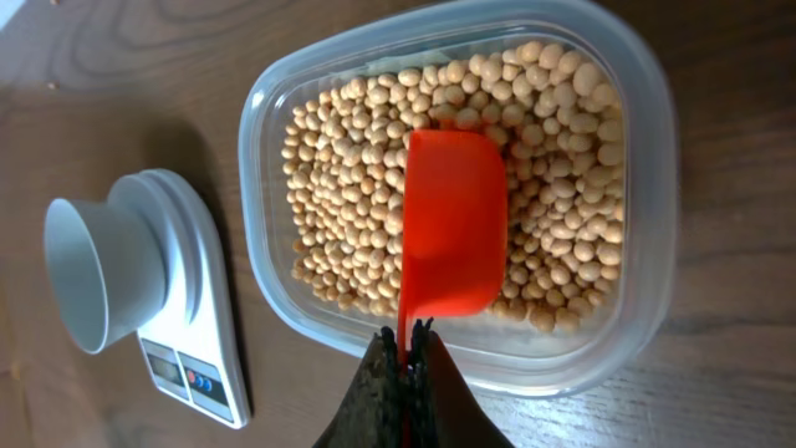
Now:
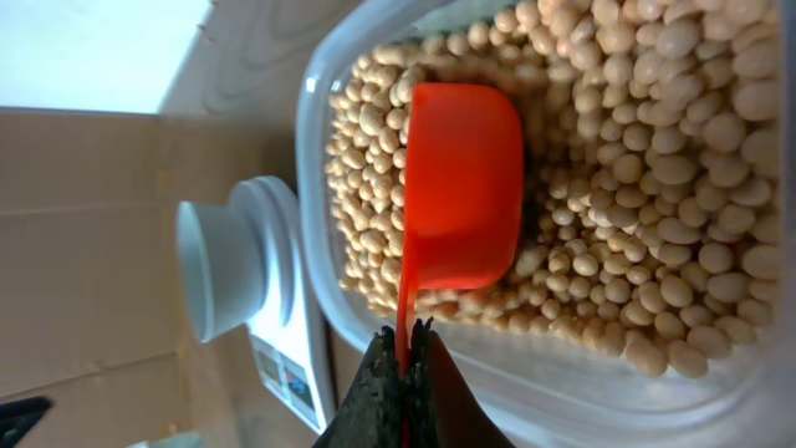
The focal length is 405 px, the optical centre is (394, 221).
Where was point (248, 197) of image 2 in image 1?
[140, 193]
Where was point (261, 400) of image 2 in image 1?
[146, 406]
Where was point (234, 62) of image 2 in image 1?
[99, 36]
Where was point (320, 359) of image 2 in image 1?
[231, 353]
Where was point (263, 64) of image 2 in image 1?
[144, 44]
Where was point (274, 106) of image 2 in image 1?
[158, 94]
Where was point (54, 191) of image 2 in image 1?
out of view
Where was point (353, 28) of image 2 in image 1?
[309, 57]
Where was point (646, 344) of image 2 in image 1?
[543, 311]
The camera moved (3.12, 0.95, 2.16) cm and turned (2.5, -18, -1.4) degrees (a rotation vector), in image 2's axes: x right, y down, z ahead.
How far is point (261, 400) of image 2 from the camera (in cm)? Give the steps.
In image 1: (146, 406)
Lens distortion: small
With the camera's turn undone = (146, 406) rotated by (-2.5, 18, 1.4) degrees = (290, 399)
Disparity in x = 290 − 261 = 29 px
Pixels from centre = 290 − 394 = -104 px
Depth = (focal length × move right − pixels from centre × move ahead) ÷ disparity = (405 × 3.12 − (-104) × 2.16) ÷ 29 = (1263.6 − (-224.64)) ÷ 29 = 1488.24 ÷ 29 = 51.3 cm
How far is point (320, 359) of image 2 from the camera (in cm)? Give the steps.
In image 1: (231, 353)
Lens distortion: small
With the camera's turn undone = (231, 353) rotated by (-2.5, 18, 1.4) degrees = (362, 360)
Disparity in x = 362 − 320 = 42 px
Pixels from centre = 362 − 394 = -32 px
Depth = (focal length × move right − pixels from centre × move ahead) ÷ disparity = (405 × 3.12 − (-32) × 2.16) ÷ 42 = (1263.6 − (-69.12)) ÷ 42 = 1332.72 ÷ 42 = 31.7 cm
